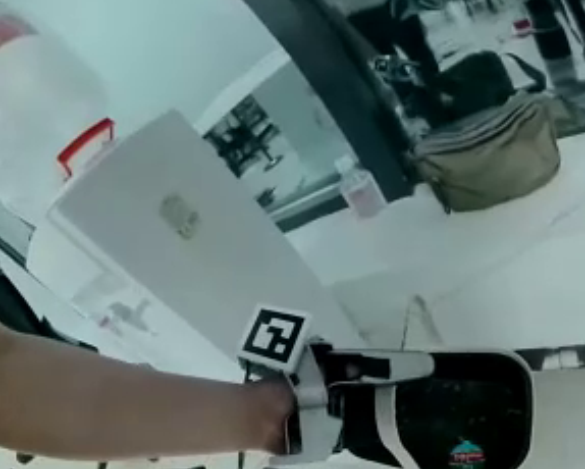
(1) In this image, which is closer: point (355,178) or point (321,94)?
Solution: Point (355,178).
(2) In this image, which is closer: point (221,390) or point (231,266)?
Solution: Point (221,390).
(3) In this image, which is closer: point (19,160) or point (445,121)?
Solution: Point (19,160).
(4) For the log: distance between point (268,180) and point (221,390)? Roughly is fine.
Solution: 97 centimetres.
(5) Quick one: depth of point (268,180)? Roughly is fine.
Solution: 113 centimetres.
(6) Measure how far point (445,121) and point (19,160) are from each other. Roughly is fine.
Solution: 95 centimetres.
